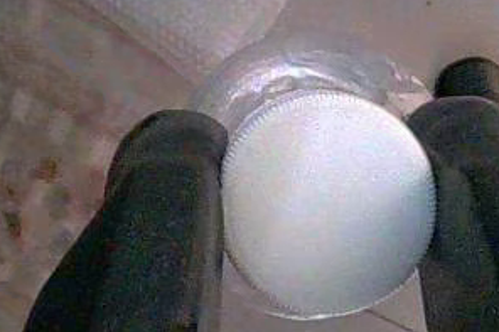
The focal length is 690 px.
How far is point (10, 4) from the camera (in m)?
0.70
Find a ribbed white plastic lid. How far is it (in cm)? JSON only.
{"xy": [329, 194], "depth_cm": 9.0}
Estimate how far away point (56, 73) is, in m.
0.70
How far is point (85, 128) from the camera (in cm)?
71.0
